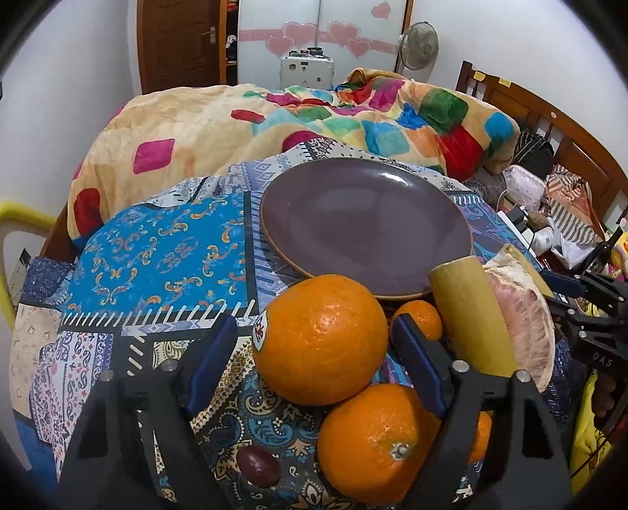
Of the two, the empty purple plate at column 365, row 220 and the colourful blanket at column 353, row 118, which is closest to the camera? empty purple plate
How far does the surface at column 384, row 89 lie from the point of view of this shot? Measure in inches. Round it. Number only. 28
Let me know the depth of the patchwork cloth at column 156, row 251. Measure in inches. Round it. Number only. 7
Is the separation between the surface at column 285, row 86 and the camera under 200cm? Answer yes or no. Yes
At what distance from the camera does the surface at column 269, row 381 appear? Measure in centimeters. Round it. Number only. 9
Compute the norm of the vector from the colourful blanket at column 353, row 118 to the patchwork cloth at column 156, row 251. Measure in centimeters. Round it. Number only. 52
